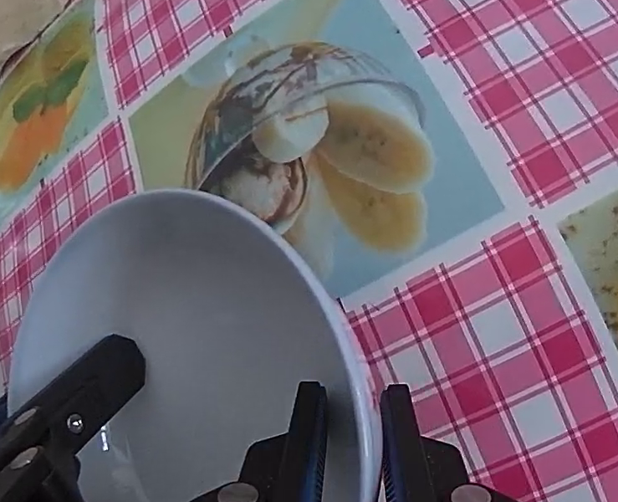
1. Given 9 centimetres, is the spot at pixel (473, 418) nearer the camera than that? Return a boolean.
False
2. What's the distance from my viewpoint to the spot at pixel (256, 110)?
17.5 centimetres or so.
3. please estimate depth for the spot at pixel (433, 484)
Depth: 7.9 centimetres.
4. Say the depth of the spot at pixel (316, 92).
Close to 16.4 centimetres.
